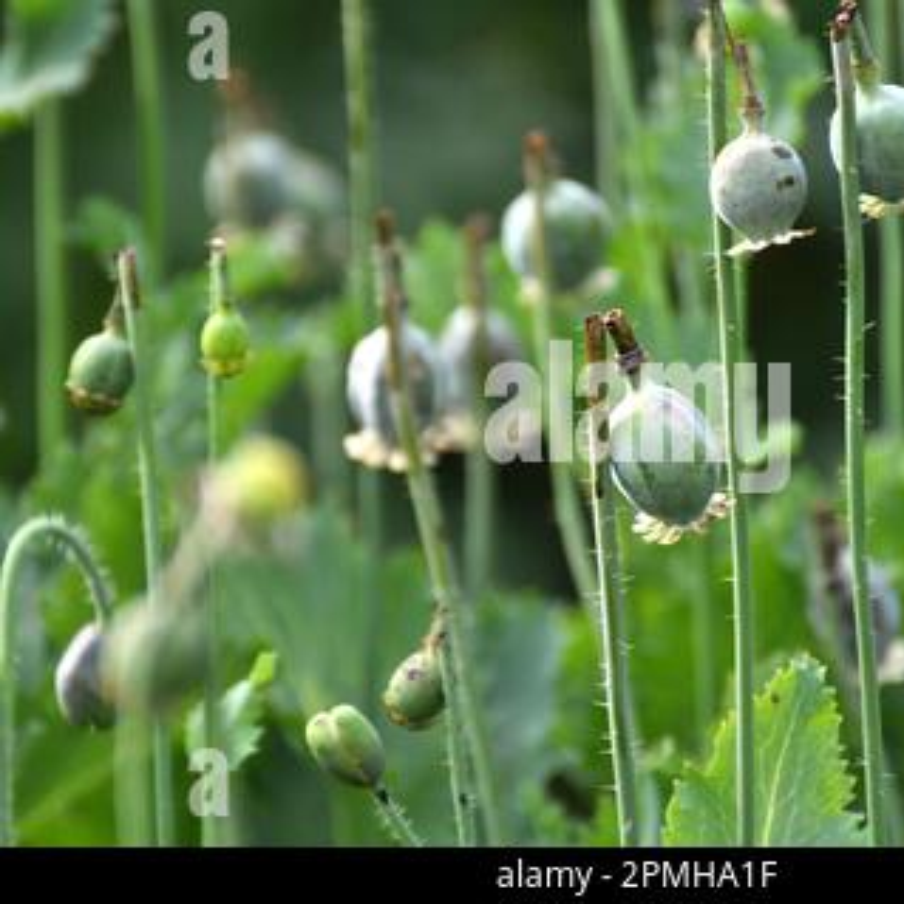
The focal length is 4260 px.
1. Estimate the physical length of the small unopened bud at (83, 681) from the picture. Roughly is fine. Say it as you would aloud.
three centimetres
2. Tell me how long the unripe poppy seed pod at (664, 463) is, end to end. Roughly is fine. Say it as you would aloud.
four centimetres
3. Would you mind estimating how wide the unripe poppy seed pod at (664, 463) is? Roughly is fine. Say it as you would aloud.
three centimetres
